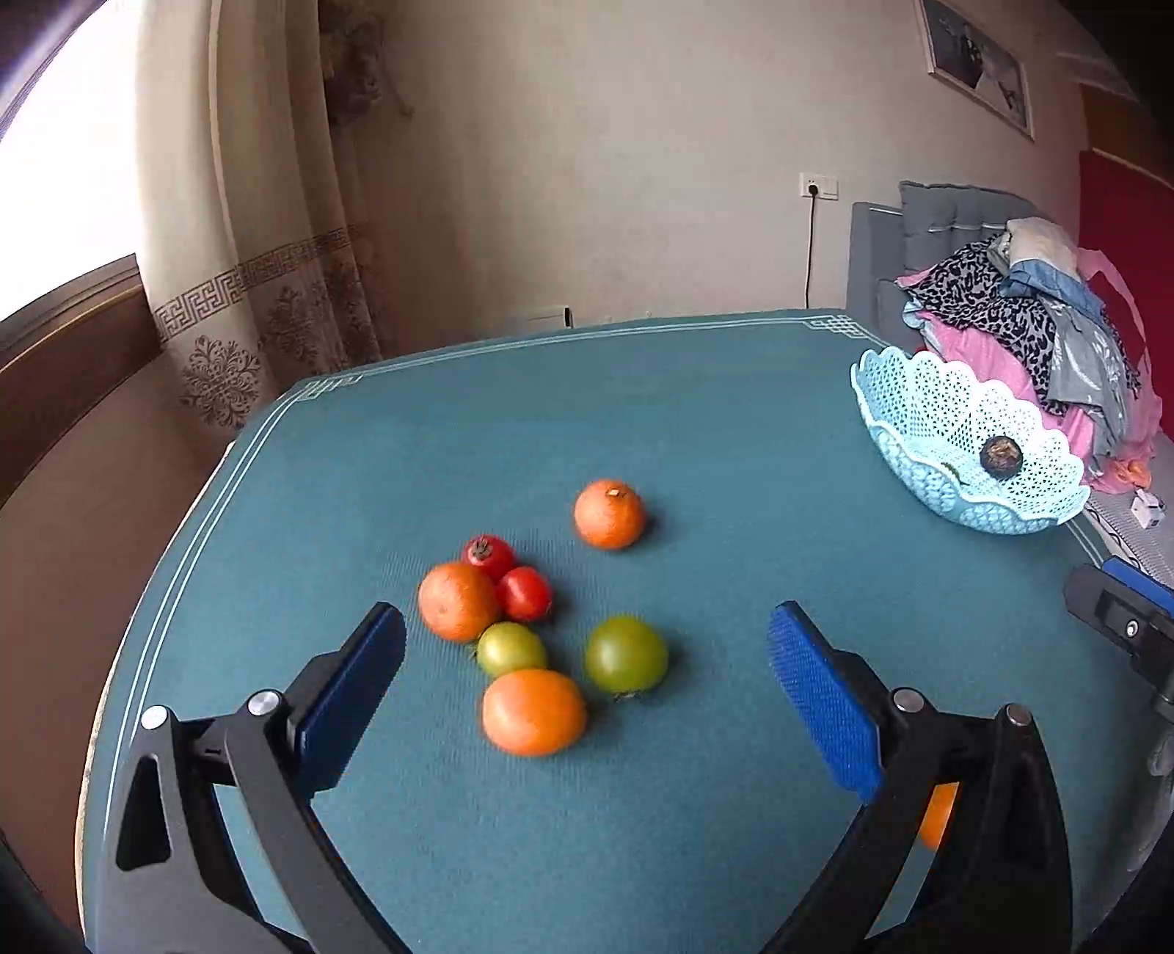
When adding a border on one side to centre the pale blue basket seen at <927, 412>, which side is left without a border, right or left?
left
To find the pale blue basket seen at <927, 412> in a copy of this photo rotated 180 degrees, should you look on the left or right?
left
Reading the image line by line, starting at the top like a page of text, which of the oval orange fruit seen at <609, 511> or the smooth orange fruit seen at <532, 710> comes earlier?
the oval orange fruit
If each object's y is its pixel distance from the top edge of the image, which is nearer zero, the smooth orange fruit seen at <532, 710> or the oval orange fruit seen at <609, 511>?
the oval orange fruit
